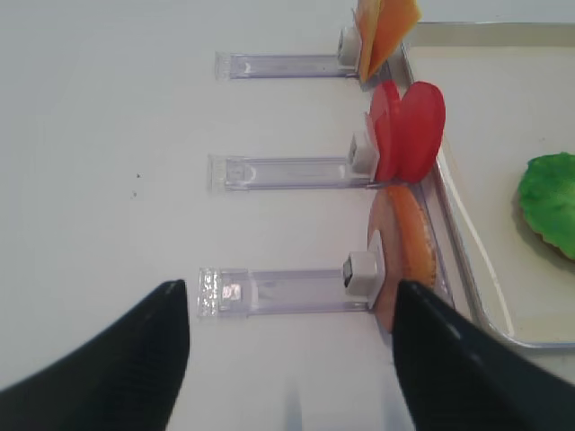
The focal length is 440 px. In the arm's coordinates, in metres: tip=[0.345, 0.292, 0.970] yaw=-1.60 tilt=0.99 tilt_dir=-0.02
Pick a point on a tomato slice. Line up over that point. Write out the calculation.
Tomato slice: pixel (422, 112)
Spot straight below the gripper: (293, 419)
Offset right in the picture ≈ 0.101 m
Offset up in the picture ≈ 0.199 m
Picture right, in the arm's axes = (cos(yaw), sin(yaw)) = (cos(-1.60), sin(-1.60)) = (-0.029, -1.000)
Picture up, in the arm's axes = (-sin(yaw), cos(yaw)) = (1.000, -0.029)
Move = offset right × picture right + offset up × picture up = 0.101 × (-0.029, -1.000) + 0.199 × (1.000, -0.029) = (0.196, -0.107) m
New position = tip + move = (0.345, 0.292) + (0.196, -0.107) = (0.541, 0.185) m
Length of the move = √(0.196² + (-0.107)²) = 0.223 m
Already lined up (within 0.02 m)? 0.223 ≥ 0.02, so no
